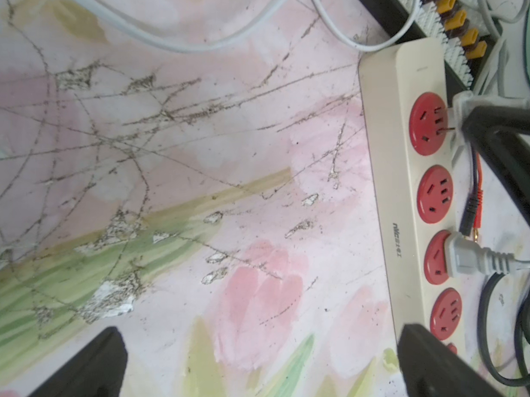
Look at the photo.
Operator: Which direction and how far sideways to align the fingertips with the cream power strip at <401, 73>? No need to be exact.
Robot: 3 in right or so.
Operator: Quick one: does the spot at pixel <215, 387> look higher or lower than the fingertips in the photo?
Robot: In the photo, the spot at pixel <215, 387> appears lower than the fingertips.
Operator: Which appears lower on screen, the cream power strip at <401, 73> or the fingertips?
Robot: The fingertips are lower in the picture.
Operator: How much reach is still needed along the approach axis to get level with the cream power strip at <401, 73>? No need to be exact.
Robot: It's 4 in.
